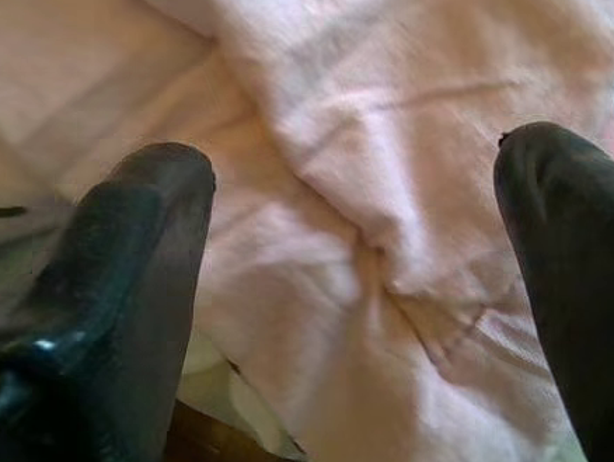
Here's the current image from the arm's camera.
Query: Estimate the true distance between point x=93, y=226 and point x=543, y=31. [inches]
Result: Close to 4.1 inches.
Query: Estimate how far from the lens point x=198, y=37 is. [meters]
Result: Maybe 0.123 meters.
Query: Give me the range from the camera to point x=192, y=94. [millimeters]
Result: Depth: 125 millimeters.
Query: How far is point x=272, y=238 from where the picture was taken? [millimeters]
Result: Its depth is about 125 millimeters.
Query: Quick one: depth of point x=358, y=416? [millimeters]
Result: Estimated at 130 millimeters.
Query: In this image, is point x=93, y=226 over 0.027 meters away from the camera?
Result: yes
